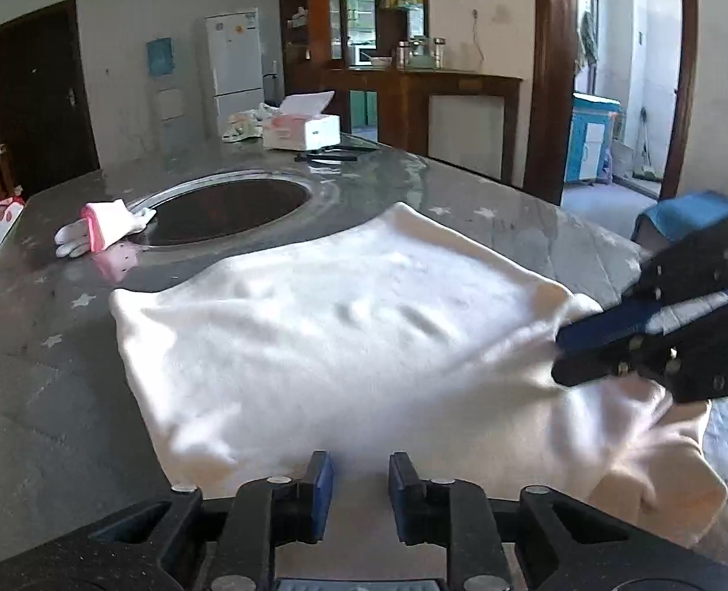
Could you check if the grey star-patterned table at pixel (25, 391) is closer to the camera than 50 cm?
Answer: yep
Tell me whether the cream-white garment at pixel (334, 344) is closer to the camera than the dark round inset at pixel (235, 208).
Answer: yep
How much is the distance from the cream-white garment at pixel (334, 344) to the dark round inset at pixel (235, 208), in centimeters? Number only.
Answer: 31.7
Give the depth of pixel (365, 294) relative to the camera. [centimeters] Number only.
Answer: 30.0
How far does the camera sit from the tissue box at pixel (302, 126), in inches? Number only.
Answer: 27.6
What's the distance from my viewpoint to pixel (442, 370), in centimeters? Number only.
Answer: 22.8
